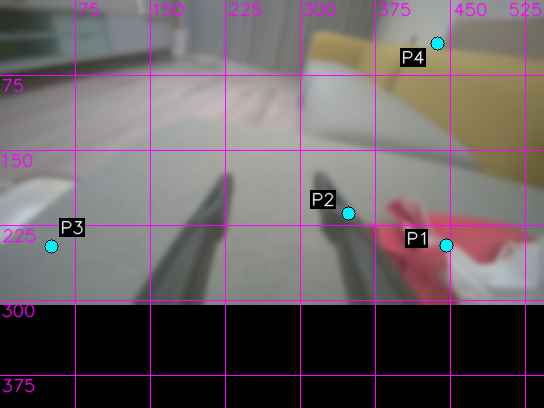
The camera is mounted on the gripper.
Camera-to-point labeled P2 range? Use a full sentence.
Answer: The point labeled P2 sits 7.6 cm from the camera.
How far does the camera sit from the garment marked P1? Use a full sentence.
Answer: From where the picture was taken, the garment marked P1 is about 19.2 cm away.
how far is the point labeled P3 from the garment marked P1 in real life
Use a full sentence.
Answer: The Euclidean distance from the garment marked P1 to the point labeled P3 measures 38.0 cm.
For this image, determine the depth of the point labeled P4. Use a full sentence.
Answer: From the lens, the point labeled P4 is about 160.7 cm away.
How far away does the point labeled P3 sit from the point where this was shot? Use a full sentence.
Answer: Seen from the camera, the point labeled P3 lies at a depth of 18.8 cm.
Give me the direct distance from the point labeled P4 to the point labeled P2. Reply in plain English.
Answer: Straight-line distance, the point labeled P4 to the point labeled P2: 223.9 cm.
